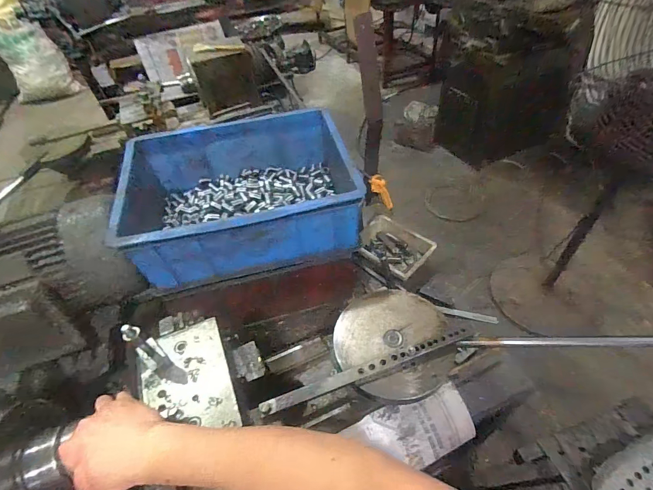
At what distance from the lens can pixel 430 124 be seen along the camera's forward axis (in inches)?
86.85

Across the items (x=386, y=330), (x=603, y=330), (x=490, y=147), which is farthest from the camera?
(x=490, y=147)

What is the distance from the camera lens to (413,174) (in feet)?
7.41

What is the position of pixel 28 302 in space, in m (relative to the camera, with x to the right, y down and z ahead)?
(-0.454, 0.090, 0.552)

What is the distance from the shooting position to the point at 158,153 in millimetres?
739

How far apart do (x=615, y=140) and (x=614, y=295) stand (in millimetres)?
711

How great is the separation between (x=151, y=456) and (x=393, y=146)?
7.348 ft

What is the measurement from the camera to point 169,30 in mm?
2420

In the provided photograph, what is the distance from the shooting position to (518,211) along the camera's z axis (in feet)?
5.89

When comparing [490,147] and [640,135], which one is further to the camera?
[490,147]

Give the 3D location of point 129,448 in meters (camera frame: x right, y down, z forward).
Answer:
(-0.195, 0.203, 0.345)

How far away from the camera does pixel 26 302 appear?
55.0cm

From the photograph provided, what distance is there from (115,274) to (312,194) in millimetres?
408

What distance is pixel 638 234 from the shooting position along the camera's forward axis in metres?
1.51

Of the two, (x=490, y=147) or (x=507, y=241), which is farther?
(x=490, y=147)

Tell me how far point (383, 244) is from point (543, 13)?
1.60 meters

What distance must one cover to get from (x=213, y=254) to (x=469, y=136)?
6.186 ft

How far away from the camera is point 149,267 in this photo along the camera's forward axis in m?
0.60

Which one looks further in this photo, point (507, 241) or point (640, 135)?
point (507, 241)

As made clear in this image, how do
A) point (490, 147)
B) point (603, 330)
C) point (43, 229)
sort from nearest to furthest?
point (43, 229)
point (603, 330)
point (490, 147)

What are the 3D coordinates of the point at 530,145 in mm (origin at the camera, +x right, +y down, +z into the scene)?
(1086, -524, 1807)

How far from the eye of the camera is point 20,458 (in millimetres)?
383

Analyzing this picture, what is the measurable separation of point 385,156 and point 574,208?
1.16 m
